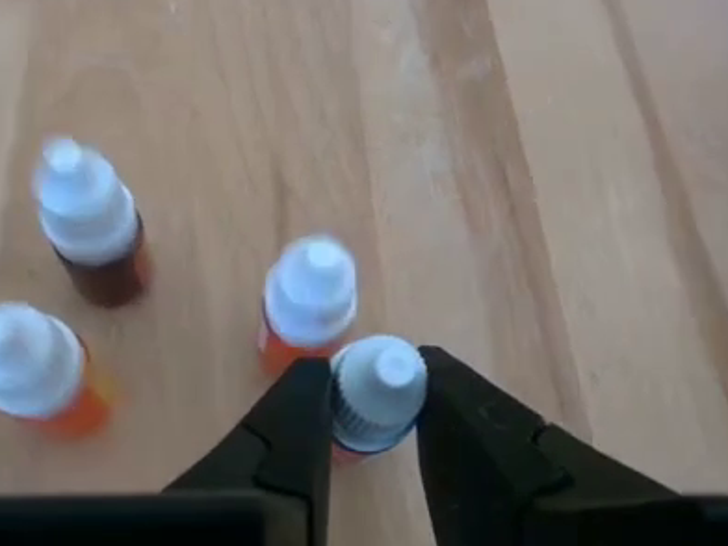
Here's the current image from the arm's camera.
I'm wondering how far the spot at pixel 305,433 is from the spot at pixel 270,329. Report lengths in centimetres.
About 4.6 cm.

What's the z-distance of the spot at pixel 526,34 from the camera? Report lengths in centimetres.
It's roughly 19.6 cm from the lens.

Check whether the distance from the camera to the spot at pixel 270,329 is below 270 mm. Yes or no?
Yes

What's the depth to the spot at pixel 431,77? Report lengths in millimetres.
Depth: 182 mm.

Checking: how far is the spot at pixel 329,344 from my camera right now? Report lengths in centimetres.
The spot at pixel 329,344 sits about 11.6 cm away.

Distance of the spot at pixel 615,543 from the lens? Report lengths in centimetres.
Looks like 4.7 cm.

